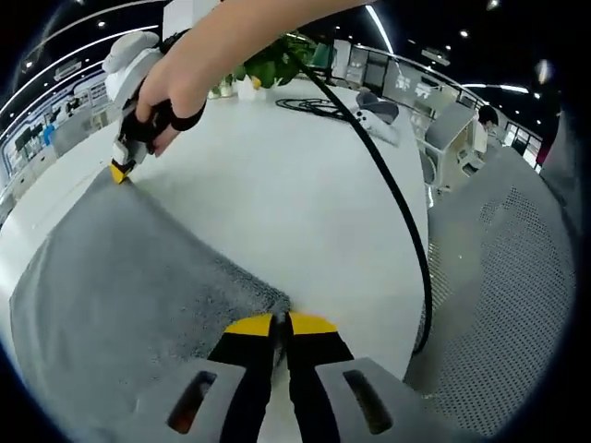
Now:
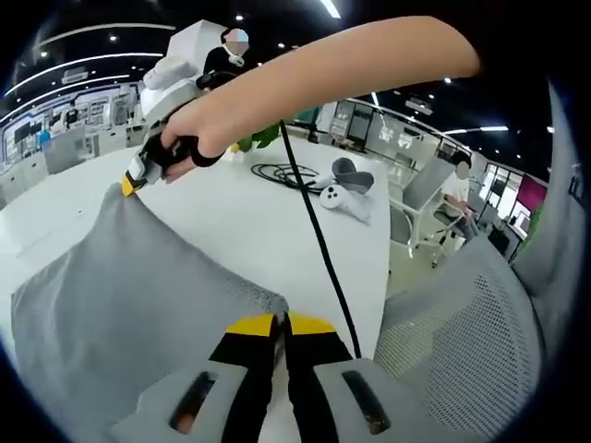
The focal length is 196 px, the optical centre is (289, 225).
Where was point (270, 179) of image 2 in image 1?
[296, 109]
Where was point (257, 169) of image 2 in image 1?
[281, 102]
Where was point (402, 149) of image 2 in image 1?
[420, 99]
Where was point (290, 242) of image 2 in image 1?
[328, 152]
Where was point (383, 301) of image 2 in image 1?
[425, 208]
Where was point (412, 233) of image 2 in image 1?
[435, 176]
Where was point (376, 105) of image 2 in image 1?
[391, 53]
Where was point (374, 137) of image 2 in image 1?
[391, 86]
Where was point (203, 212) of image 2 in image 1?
[235, 134]
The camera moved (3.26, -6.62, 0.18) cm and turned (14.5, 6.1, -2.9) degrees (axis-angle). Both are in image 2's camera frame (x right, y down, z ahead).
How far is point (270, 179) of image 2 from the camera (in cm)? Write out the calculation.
In image 1: (296, 109)
Lens distortion: too large to triangulate
Estimated depth ≈ 56.1 cm
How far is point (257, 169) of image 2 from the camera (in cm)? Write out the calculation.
In image 1: (281, 102)
Lens distortion: too large to triangulate
Estimated depth ≈ 62.5 cm
